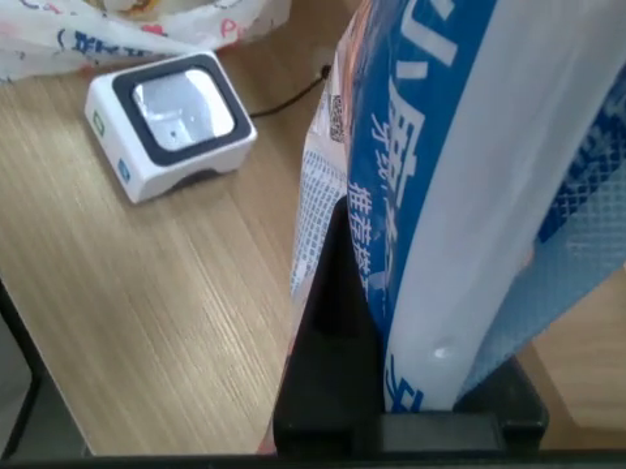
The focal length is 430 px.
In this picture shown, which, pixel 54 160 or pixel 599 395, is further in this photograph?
pixel 599 395

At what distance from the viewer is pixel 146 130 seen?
1.140 feet

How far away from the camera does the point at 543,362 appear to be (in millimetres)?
539

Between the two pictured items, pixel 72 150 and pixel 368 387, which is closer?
pixel 368 387

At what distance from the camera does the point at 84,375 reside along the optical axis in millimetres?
334

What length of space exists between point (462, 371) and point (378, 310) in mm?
19

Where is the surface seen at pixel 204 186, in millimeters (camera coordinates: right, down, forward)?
(-104, -46, 420)

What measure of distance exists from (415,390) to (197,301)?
34.4 centimetres

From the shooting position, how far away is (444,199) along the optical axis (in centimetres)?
5.1

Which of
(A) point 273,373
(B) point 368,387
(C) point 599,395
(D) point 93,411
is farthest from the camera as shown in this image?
(C) point 599,395

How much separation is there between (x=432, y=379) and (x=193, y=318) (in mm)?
344

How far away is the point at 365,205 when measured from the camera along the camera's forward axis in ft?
0.25

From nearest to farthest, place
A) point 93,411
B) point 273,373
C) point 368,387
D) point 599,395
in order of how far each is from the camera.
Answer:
point 368,387, point 93,411, point 273,373, point 599,395

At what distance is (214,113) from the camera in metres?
0.37

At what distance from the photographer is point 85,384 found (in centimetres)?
33.3

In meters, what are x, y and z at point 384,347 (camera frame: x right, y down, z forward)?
(0.012, 0.019, 0.071)

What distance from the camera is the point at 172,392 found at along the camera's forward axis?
0.36 m

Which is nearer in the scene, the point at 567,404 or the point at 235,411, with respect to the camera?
the point at 235,411

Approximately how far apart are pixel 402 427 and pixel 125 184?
0.36m

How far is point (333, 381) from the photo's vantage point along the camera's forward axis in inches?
2.77

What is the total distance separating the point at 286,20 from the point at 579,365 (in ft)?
1.84

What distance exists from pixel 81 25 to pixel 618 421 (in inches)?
26.93

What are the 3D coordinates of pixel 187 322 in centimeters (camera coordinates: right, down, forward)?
(-10.8, 7.6, 37.7)
